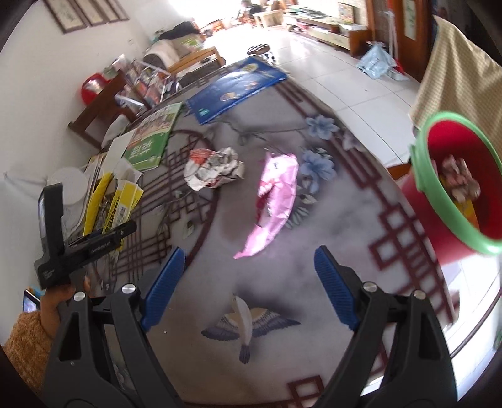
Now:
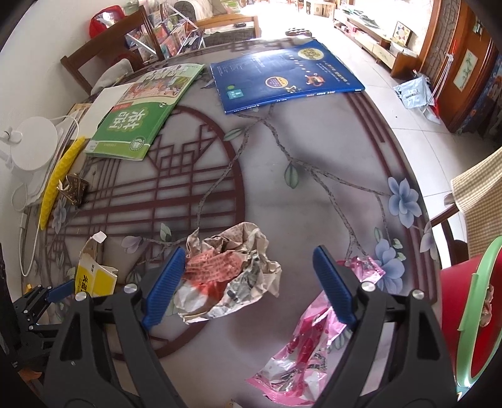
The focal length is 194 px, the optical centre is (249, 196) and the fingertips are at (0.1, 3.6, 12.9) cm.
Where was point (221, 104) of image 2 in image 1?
[198, 120]
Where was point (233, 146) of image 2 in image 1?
[208, 139]
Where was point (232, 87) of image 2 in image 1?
[202, 109]
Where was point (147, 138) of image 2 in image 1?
[158, 154]
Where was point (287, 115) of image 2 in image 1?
[236, 112]
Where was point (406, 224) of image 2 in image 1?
[325, 138]
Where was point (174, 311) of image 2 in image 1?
[188, 233]
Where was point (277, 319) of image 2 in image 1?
[248, 211]
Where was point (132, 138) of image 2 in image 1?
[148, 157]
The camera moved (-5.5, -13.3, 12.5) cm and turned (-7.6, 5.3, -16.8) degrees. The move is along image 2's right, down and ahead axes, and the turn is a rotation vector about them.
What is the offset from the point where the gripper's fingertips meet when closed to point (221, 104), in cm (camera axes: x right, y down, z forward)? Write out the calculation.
Same point in image 1: (198, 120)
Lens distortion: too large to triangulate
Estimated depth ≈ 26.8 cm
Right of the camera ≈ -4.2 cm
Down from the camera ≈ -14.1 cm
Offset = (right, down, depth) - fingertips = (-4.2, -14.1, 26.8) - (0.1, 3.6, 12.9) = (-4.3, -17.7, 13.9) cm
Between the fingers? no
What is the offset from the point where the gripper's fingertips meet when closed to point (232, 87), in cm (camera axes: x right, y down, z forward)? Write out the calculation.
Same point in image 1: (202, 109)
Lens distortion: too large to triangulate
Estimated depth ≈ 28.2 cm
Right of the camera ≈ -2.8 cm
Down from the camera ≈ -18.1 cm
Offset = (right, down, depth) - fingertips = (-2.8, -18.1, 28.2) - (0.1, 3.6, 12.9) = (-2.9, -21.7, 15.3) cm
Between the fingers? no
